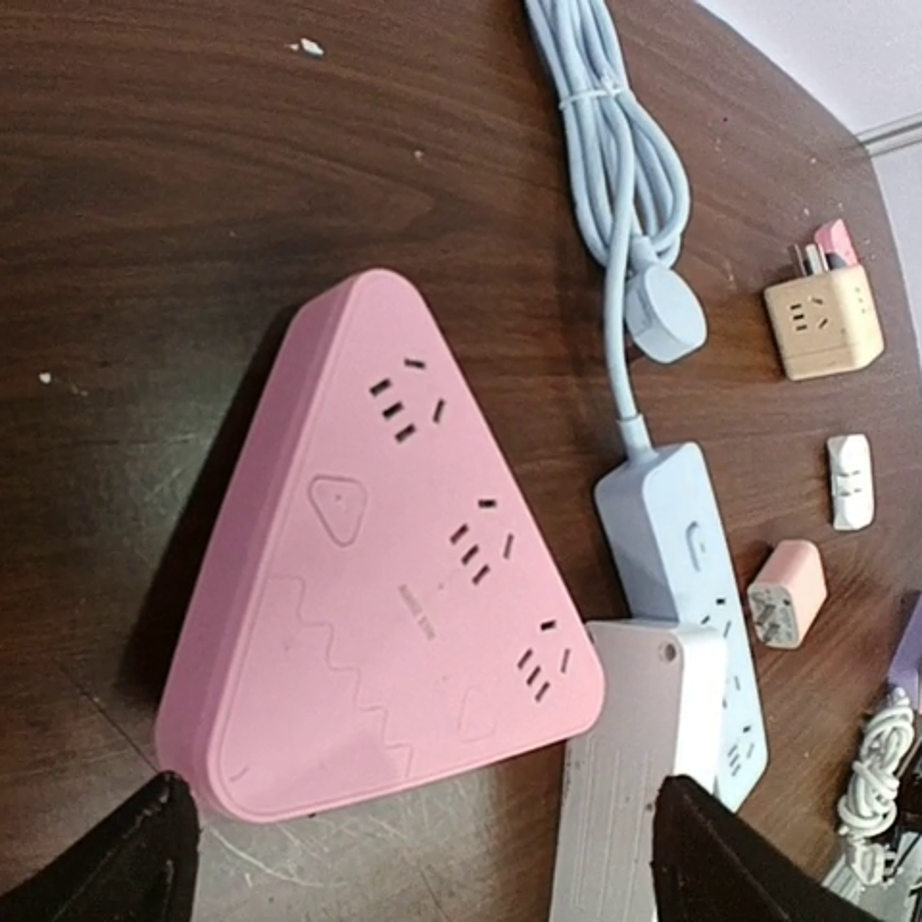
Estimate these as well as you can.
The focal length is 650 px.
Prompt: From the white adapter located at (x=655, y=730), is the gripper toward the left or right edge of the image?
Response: left

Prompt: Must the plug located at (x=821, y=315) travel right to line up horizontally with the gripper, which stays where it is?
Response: no

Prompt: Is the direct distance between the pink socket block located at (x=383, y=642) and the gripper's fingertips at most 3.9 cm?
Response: no

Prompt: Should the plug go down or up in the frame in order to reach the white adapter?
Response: down

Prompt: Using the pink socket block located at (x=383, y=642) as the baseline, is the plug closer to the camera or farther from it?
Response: farther

